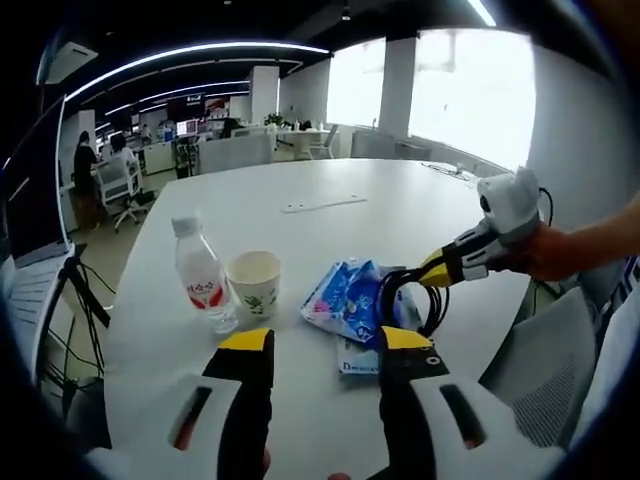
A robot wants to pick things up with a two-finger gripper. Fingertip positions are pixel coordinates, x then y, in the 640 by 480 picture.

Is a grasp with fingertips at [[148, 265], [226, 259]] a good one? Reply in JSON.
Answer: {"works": false, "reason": "misses"}

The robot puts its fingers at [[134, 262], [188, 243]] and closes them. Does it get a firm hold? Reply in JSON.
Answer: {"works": false, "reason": "finger_hits_object"}

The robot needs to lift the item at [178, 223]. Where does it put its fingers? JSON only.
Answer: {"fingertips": [[159, 245], [229, 236]]}

